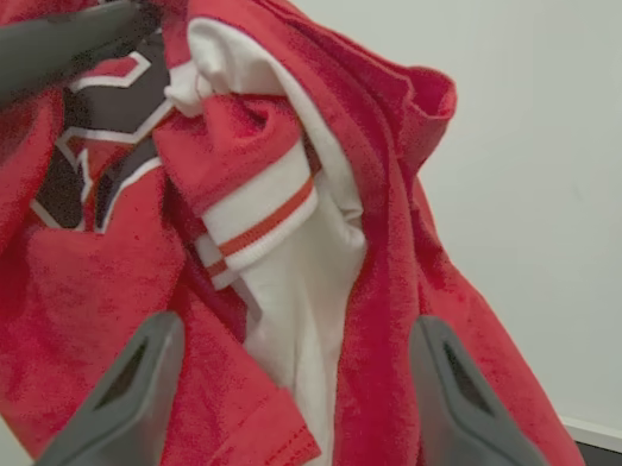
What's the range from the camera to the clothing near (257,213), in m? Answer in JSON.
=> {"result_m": 0.152}
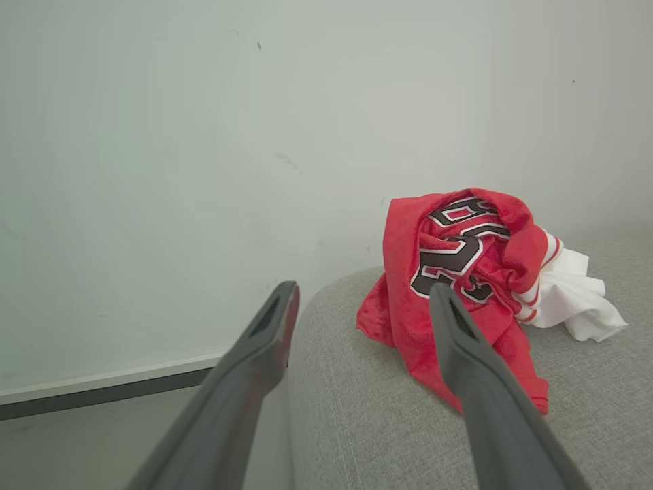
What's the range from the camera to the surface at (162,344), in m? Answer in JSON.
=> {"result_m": 0.647}
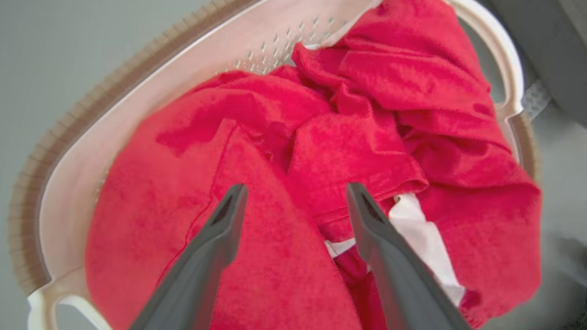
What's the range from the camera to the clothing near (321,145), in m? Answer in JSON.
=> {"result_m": 0.160}
